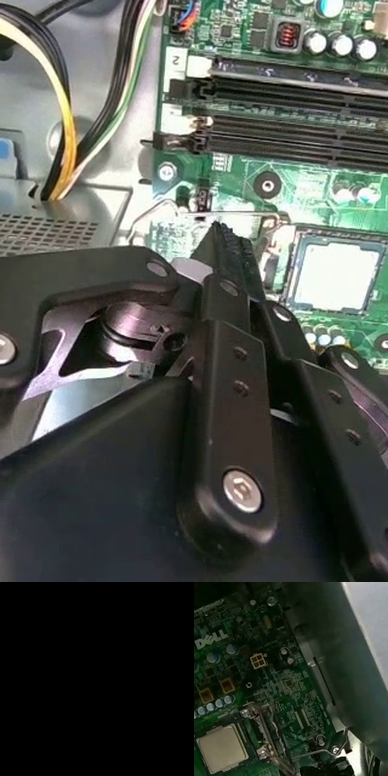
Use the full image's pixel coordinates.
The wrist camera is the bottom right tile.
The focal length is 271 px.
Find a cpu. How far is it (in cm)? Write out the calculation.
Pixel: (221, 747)
Endpoints: (214, 728), (230, 769)
Span in the image = sqrt((230 - 214)^2 + (769 - 728)^2) = 44 px
True span ≈ 3.5 cm
Distance from the camera = focal length * true span / span in the image = 271 * 3.5 / 44 = 21.6 cm
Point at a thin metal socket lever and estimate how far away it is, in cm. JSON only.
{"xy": [316, 753], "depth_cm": 21.9}
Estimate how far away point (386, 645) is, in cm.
8.1
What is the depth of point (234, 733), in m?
0.211
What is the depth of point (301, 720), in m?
0.220
